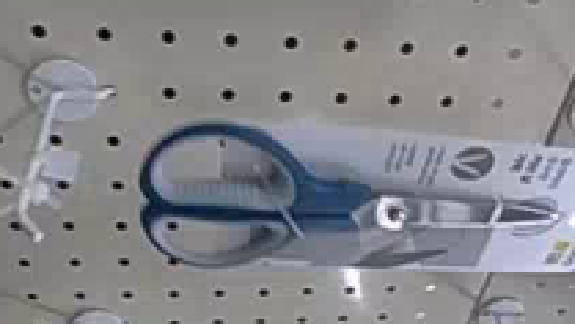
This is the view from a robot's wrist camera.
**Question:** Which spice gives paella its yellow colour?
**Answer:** Saffron

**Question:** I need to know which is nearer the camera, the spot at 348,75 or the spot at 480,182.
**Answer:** the spot at 480,182

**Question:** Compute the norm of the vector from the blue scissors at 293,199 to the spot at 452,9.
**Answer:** That's roughly 13.4 centimeters.

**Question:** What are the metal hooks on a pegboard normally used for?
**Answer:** They are used to hang up items for display or storage.

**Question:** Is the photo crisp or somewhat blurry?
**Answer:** Somewhat blurry

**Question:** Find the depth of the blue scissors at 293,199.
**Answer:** I'd say 22.1 centimeters.

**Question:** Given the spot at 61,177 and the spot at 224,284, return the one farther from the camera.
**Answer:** The spot at 224,284, it's more distant.

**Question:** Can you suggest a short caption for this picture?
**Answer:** Packaged scissors on a pegboard display

